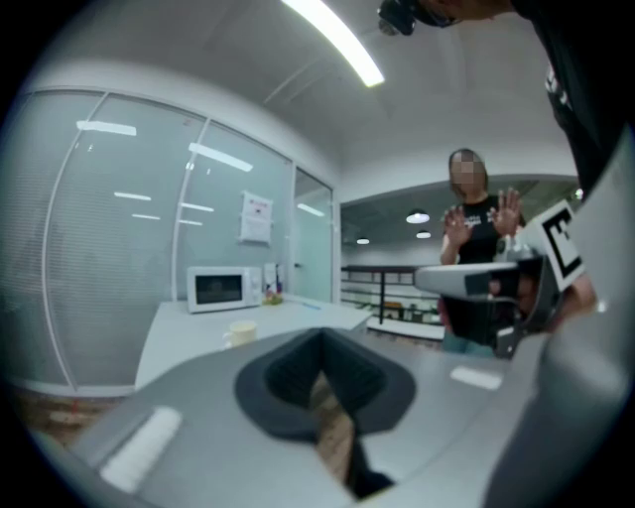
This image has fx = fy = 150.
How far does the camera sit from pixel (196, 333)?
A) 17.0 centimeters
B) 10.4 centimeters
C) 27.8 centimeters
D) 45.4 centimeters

D

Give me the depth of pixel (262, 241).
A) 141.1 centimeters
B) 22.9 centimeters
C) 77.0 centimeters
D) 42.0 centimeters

A

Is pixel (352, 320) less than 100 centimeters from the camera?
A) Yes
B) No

A

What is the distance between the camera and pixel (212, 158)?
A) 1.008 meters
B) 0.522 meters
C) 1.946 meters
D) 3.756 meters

A

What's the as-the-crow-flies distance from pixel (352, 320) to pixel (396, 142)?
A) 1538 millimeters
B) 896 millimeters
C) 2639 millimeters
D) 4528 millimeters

C

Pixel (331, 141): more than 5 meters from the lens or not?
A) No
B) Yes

A

